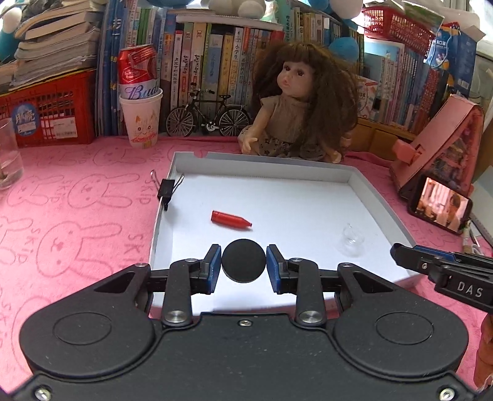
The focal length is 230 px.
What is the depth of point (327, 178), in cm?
37.5
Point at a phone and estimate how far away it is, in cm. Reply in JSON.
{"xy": [433, 202], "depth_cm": 33.1}
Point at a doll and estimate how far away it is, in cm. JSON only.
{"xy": [305, 91], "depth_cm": 34.0}
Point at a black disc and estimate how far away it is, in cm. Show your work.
Location: (243, 258)
Edges: (243, 238), (243, 283)
Size in the image = 283 - 238 = 45 px
True size ≈ 3.2 cm
Depth = focal length × true size / size in the image = 230 × 3.2 / 45 = 16.4 cm
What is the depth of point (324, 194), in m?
0.34
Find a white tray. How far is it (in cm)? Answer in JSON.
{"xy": [298, 205], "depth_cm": 31.2}
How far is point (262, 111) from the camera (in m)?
0.39
